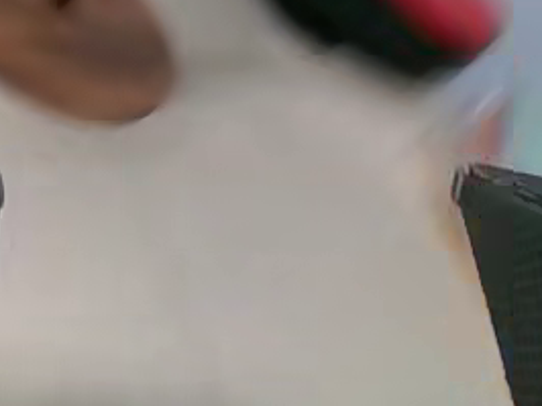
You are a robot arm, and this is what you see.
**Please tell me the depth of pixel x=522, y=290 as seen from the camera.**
0.094 m

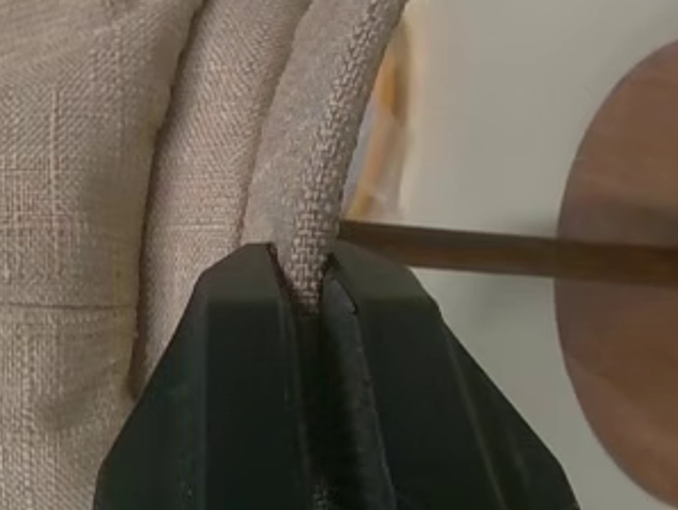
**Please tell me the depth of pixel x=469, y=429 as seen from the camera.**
0.070 m

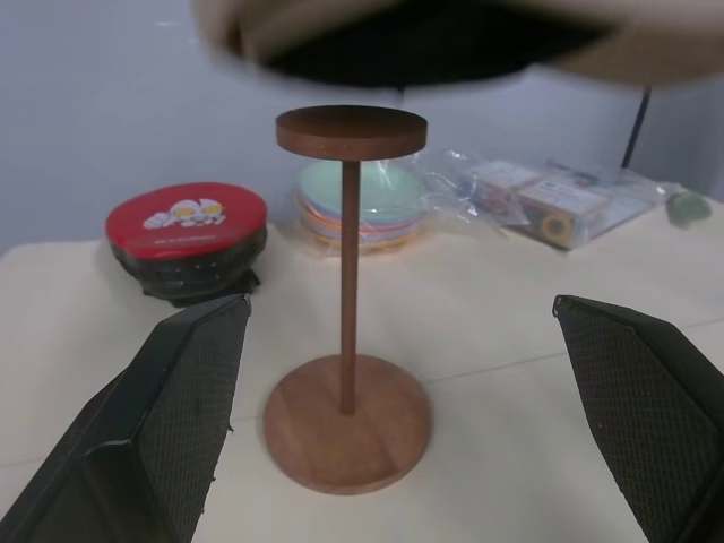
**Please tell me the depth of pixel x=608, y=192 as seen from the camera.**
0.810 m

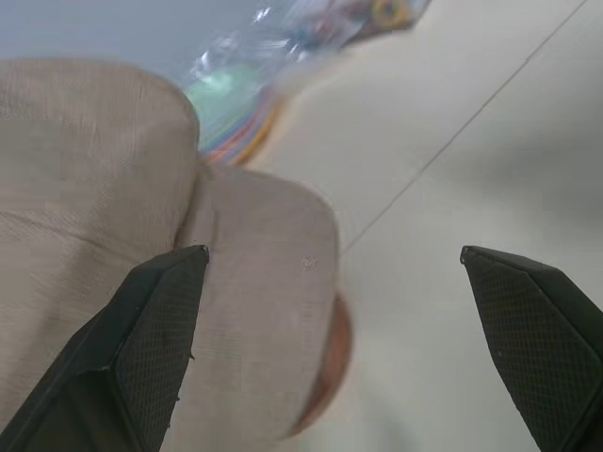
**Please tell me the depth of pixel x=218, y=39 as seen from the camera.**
0.598 m

